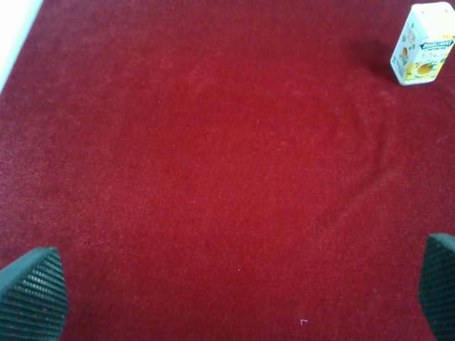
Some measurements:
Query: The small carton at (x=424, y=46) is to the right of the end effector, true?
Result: Yes
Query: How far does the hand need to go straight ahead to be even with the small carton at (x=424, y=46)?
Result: Looks like 35.5 cm.
